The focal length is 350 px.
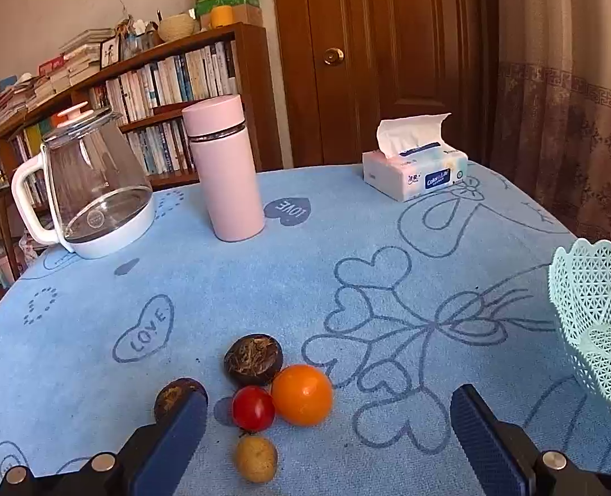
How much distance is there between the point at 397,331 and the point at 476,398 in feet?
0.53

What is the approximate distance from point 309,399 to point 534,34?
1007mm

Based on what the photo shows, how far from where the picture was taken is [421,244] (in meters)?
0.34

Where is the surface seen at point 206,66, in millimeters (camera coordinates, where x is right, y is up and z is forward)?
(-360, 660, 1087)

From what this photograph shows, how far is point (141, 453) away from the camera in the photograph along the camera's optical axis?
2.71 inches

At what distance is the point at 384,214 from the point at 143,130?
1223 millimetres

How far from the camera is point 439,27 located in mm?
999

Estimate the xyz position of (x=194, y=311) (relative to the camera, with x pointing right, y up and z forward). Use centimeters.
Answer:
(-10.1, -5.5, 29.8)

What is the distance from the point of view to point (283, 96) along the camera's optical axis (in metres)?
1.26

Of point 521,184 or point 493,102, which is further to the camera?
point 493,102

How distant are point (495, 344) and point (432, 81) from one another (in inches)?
46.18

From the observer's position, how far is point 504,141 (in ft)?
3.02

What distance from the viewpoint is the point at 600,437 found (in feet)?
0.46

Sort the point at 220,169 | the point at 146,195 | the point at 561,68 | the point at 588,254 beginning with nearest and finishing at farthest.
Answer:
the point at 588,254 < the point at 220,169 < the point at 146,195 < the point at 561,68

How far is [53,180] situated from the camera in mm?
373

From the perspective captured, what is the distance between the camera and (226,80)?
1103 mm

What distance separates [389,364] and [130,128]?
4.571ft

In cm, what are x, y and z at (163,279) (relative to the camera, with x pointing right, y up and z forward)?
(-15.0, -3.0, 34.2)

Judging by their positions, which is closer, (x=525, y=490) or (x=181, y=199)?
(x=525, y=490)

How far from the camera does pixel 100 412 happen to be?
211mm

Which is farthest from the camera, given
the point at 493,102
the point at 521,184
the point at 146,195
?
the point at 493,102

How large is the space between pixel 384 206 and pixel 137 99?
1226 mm
